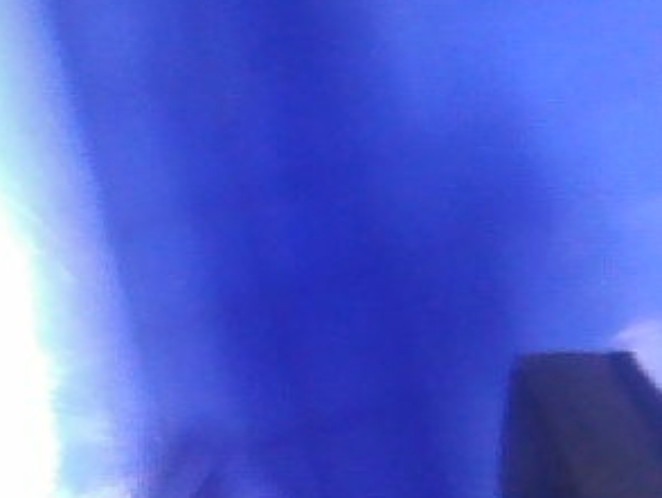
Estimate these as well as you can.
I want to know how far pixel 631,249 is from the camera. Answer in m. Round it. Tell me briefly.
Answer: Somewhere near 0.31 m.
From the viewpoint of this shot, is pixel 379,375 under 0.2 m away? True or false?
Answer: False.
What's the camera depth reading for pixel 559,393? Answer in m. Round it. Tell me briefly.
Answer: I'd estimate 0.10 m.
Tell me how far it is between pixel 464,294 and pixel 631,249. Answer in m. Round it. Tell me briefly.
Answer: 0.05 m
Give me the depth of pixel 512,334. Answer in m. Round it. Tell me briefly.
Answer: It's roughly 0.30 m from the lens.
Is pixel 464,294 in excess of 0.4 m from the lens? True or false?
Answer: False.
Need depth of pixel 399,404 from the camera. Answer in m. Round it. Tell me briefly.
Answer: Looks like 0.30 m.
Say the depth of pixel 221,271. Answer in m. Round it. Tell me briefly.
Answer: 0.29 m.
